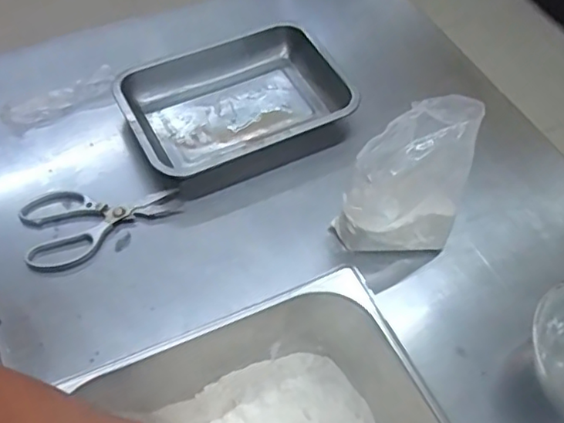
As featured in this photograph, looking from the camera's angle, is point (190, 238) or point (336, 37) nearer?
point (190, 238)

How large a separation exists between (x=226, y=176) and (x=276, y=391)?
0.987ft

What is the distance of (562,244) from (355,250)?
282 mm

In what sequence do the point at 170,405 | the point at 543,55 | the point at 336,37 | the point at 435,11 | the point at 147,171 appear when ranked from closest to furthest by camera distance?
the point at 170,405 → the point at 147,171 → the point at 336,37 → the point at 543,55 → the point at 435,11

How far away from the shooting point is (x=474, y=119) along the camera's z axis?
0.64 meters

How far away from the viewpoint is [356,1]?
108.4 cm

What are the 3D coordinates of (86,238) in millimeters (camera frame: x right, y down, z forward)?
(-241, 34, 734)

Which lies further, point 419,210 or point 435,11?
point 435,11

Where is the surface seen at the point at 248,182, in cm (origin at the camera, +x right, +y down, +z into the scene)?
(-4.6, -3.9, 80.9)

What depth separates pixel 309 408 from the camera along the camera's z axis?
0.64 m

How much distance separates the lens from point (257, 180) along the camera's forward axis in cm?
81.1

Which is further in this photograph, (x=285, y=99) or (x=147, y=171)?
(x=285, y=99)

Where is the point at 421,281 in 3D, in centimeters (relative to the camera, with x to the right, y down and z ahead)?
(17.5, 8.8, 75.0)

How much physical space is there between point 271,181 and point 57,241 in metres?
0.28

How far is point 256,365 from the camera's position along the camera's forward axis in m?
0.63

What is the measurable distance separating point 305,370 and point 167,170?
0.996 ft

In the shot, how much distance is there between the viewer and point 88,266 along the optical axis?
0.72 meters

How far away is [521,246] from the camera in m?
0.79

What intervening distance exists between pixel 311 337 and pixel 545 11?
2.04 meters

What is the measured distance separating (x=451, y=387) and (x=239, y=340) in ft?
0.84

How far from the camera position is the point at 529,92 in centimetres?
216.4

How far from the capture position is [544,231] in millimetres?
808

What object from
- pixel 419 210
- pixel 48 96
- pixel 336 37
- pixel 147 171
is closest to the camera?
pixel 419 210
